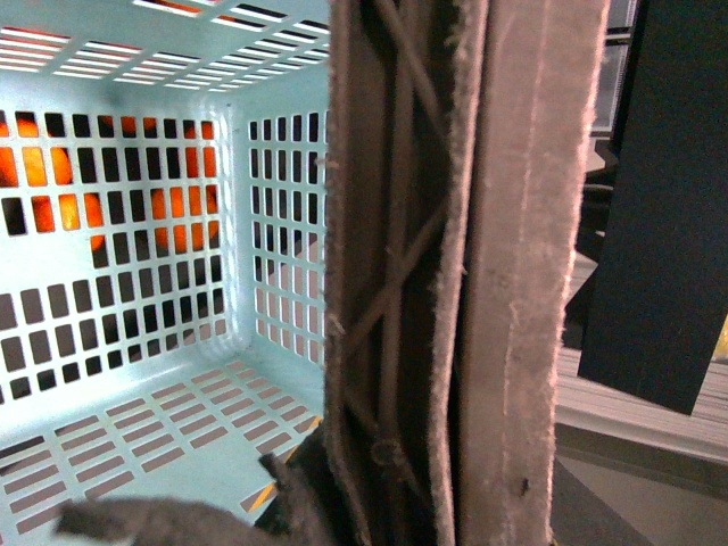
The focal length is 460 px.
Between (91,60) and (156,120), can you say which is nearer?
(91,60)

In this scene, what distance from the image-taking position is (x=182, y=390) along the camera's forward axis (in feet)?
1.087

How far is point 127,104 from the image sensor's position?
288 millimetres

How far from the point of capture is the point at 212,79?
27.8 cm

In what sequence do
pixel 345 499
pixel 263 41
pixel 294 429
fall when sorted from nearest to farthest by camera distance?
pixel 345 499 → pixel 263 41 → pixel 294 429

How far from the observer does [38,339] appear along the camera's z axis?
0.283 meters

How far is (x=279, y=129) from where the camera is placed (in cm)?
31.7

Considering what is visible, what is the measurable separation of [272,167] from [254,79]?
5.9 cm

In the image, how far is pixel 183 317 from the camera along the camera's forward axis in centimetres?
34.9

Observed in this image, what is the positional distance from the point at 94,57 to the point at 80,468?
22.2cm

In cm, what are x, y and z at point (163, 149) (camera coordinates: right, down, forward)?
(-13.4, -8.7, 30.2)

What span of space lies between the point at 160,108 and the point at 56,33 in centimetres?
11.8

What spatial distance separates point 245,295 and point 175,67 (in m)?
0.175

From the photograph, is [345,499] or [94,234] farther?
[94,234]

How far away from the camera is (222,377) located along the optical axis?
358 mm

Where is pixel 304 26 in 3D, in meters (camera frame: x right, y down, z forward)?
(-0.027, -0.115, 0.205)

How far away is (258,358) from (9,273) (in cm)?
17.8

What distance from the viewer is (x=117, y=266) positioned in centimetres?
30.2

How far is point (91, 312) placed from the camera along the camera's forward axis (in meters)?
0.298

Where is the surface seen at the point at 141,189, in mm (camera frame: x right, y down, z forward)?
(-147, -60, 299)

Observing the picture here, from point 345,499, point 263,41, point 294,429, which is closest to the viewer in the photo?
point 345,499

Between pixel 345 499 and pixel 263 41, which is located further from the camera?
pixel 263 41

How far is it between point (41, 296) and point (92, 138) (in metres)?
0.103
